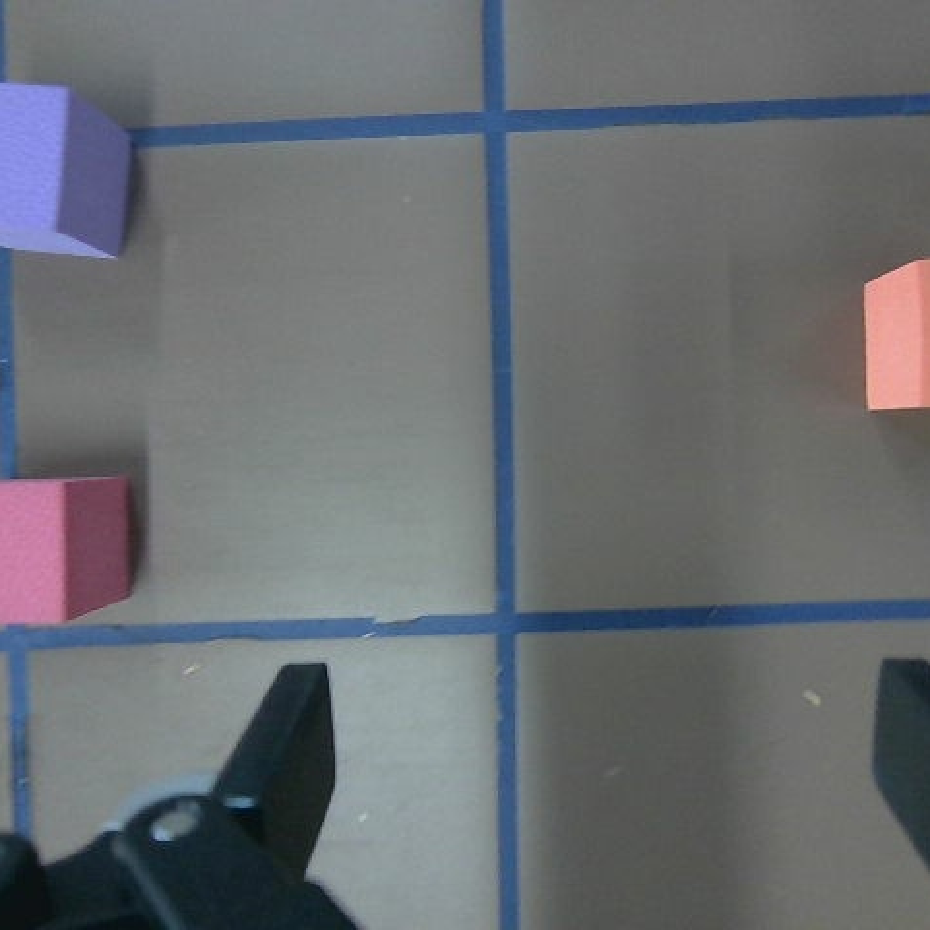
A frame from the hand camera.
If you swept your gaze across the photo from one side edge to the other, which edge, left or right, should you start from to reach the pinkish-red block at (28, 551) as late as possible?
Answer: Right.
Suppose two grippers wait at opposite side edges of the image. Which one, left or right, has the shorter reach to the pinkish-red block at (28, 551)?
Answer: Left.
